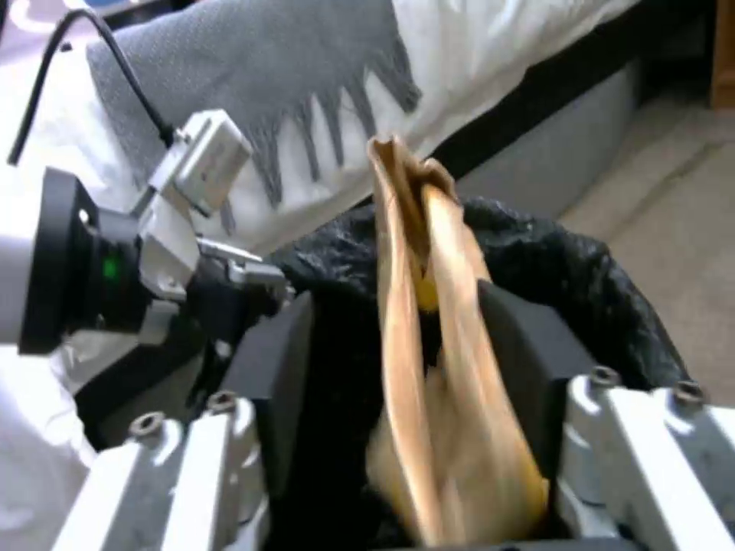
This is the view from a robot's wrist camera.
Prompt: Between the surface at (632, 42) and the surface at (551, 271), which is further from where the shot was taken?
Response: The surface at (632, 42) sits farther back.

Prompt: Depth order question: does the surface at (328, 277) come after the surface at (378, 84) going away from the camera? Reply YES or NO.
Response: NO

Prompt: How much distance separates the camera from the surface at (86, 135)?
Response: It's 45.4 centimetres away.

